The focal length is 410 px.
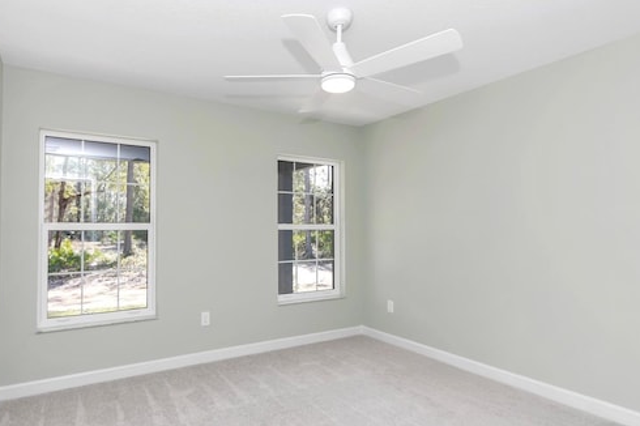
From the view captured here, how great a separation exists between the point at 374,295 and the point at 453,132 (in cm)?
198

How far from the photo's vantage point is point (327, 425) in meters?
2.63

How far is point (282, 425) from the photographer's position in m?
2.61

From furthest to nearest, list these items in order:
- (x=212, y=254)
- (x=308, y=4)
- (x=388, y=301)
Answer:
(x=388, y=301) → (x=212, y=254) → (x=308, y=4)

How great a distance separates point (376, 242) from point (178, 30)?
310 centimetres

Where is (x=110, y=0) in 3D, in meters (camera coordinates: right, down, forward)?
(-1.14, -1.16, 2.15)

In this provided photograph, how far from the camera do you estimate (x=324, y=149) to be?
4.65 m

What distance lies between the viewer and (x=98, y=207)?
3325mm

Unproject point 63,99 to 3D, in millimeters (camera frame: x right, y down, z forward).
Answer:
(-2038, -897, 3098)

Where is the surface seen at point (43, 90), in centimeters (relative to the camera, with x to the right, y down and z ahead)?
(-215, -95, 302)

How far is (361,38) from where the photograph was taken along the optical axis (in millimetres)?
2676

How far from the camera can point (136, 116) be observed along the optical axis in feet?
11.3

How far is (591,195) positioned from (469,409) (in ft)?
5.53

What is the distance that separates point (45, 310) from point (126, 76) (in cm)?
196

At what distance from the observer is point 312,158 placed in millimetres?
4612

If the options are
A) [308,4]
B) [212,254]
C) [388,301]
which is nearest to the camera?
[308,4]

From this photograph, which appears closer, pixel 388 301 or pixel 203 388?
pixel 203 388

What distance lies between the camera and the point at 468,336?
3775 mm

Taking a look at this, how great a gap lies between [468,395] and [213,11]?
315 centimetres

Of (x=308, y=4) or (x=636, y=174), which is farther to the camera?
(x=636, y=174)

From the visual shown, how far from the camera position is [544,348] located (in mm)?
3264

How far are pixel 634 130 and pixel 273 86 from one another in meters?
2.54

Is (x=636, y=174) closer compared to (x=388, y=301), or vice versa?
(x=636, y=174)
